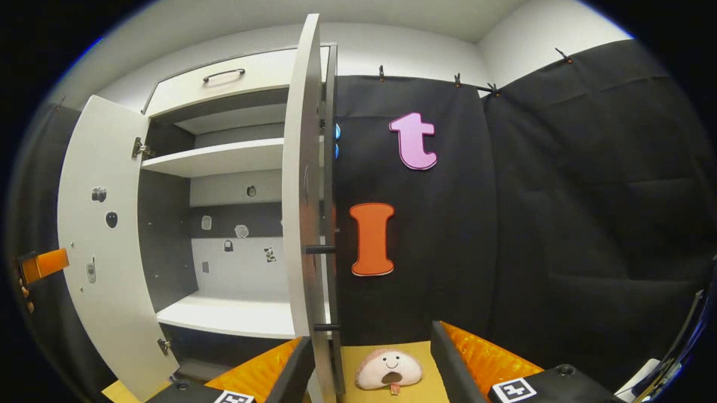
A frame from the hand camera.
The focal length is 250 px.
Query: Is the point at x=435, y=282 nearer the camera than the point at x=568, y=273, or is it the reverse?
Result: the point at x=568, y=273
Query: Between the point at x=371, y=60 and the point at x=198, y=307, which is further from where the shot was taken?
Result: the point at x=371, y=60
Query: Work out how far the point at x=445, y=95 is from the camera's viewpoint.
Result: 107.8 cm
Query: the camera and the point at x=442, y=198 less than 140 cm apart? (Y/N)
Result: Y
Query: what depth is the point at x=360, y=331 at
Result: 95.8 cm
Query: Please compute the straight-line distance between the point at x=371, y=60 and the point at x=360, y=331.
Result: 154.1 cm
